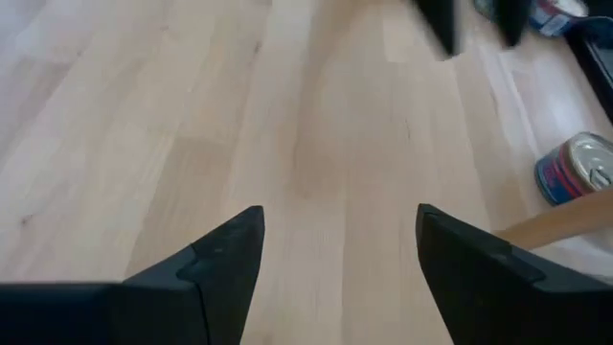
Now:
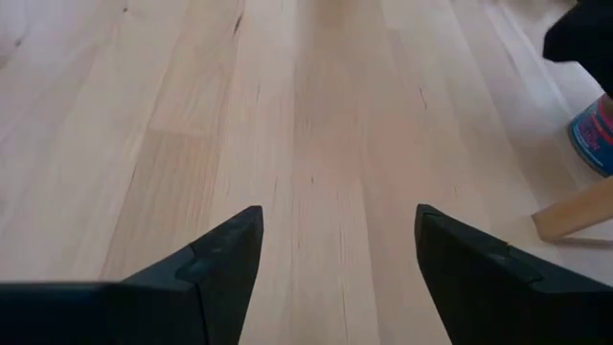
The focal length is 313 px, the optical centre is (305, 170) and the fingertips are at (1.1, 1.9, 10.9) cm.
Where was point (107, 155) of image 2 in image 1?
[143, 156]
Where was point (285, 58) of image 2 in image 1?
[295, 82]
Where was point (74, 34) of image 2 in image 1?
[122, 49]
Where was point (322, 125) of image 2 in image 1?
[318, 141]
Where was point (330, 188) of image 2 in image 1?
[319, 198]
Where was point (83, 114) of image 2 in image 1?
[126, 119]
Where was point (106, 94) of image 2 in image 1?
[145, 103]
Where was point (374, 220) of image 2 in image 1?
[352, 229]
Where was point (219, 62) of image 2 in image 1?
[239, 81]
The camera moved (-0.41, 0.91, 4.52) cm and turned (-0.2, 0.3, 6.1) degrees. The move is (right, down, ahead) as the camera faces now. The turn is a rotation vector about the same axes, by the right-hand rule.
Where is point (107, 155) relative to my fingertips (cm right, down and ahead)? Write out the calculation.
Match in image 1: (143, 156)
Lens distortion: small
Corrected for the turn = (143, 156) rotated by (0.2, -0.3, -6.1) degrees = (140, 172)
Disparity in x = 140 − 107 = 33 px
Pixels from centre = 140 − 305 = -165 px
Depth = (focal length × move right − pixels from centre × move ahead) ÷ disparity = (313 × (-0.41) − (-165) × 4.52) ÷ 33 = (-128.33 − (-745.8)) ÷ 33 = 617.47 ÷ 33 = 18.7 cm
Right of the camera = (x − centre x) × depth ÷ focal length = (107 − 305) × 18.7 ÷ 313 = -11.8 cm
Down from the camera = (y − centre y) × depth ÷ focal length = (155 − 170) × 18.7 ÷ 313 = -0.9 cm
From the fingertips = (right, down, depth) − fingertips = (-11.8, -0.9, 18.7) − (1.1, 1.9, 10.9) = (-12.9, -2.8, 7.8) cm
Between the fingers? no
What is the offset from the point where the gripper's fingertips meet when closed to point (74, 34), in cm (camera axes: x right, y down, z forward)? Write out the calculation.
Match in image 1: (122, 49)
Lens distortion: small
Corrected for the turn = (122, 49) rotated by (0.2, -0.3, -6.1) degrees = (108, 68)
Disparity in x = 108 − 74 = 34 px
Pixels from centre = 108 − 305 = -197 px
Depth = (focal length × move right − pixels from centre × move ahead) ÷ disparity = (313 × (-0.41) − (-197) × 4.52) ÷ 34 = (-128.33 − (-890.44)) ÷ 34 = 762.11 ÷ 34 = 22.4 cm
Right of the camera ≈ -16.8 cm
Down from the camera ≈ -9.9 cm
From the fingertips = (right, down, depth) − fingertips = (-16.8, -9.9, 22.4) − (1.1, 1.9, 10.9) = (-17.9, -11.8, 11.5) cm
Between the fingers? no
